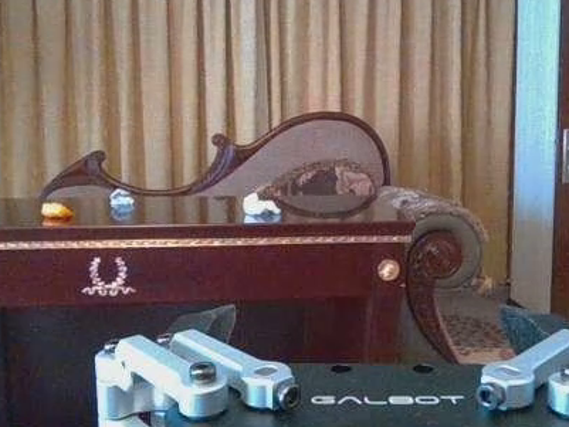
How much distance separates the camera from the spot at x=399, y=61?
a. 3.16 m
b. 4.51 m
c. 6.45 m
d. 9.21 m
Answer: a.
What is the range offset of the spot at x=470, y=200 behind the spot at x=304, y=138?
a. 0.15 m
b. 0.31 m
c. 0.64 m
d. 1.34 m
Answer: c.
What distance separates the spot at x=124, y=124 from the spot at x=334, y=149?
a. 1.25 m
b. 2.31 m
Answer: a.
